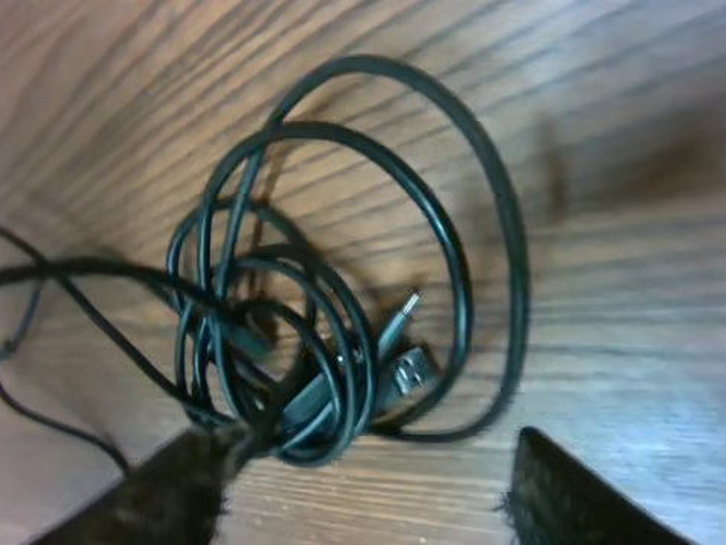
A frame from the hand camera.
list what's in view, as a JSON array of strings ["coiled black cable", "metal-tipped plugs", "wood-grain surface", "dark gripper fingers"]
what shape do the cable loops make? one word round
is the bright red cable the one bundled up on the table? No, the bundled cable is black.
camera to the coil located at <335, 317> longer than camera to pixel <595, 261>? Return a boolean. true
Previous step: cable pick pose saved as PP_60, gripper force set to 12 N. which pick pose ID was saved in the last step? PP_60
